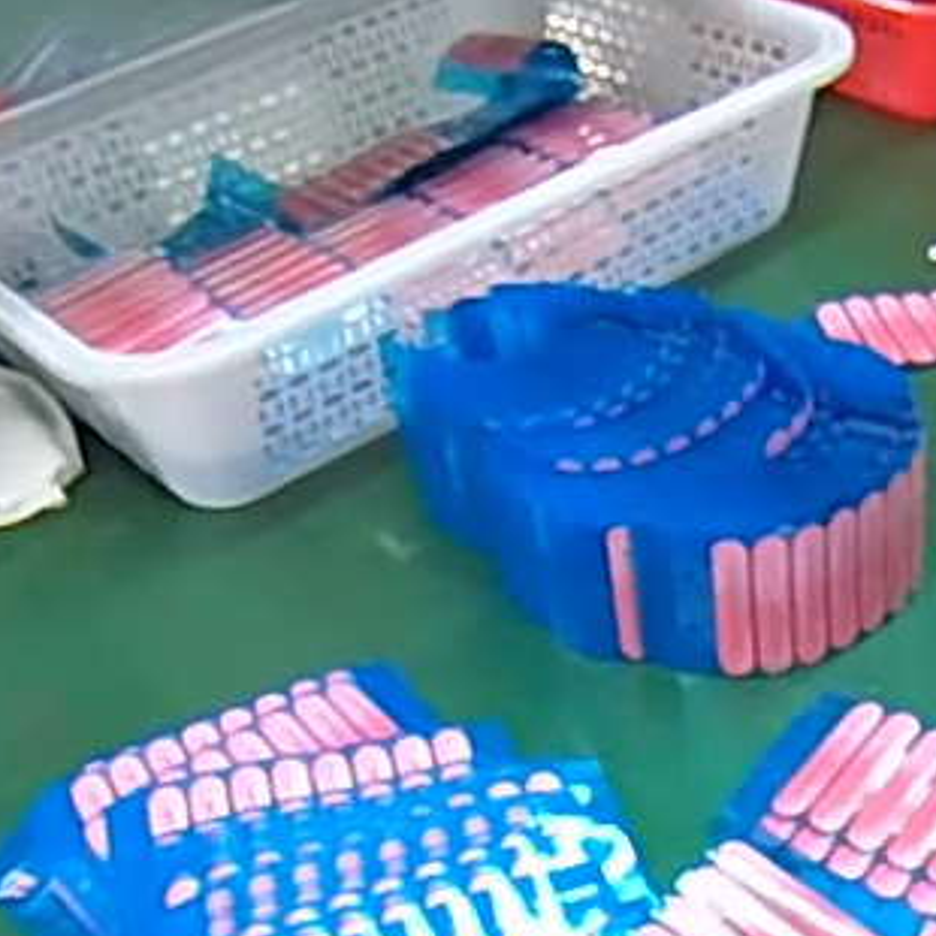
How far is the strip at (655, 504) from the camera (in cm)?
57.6
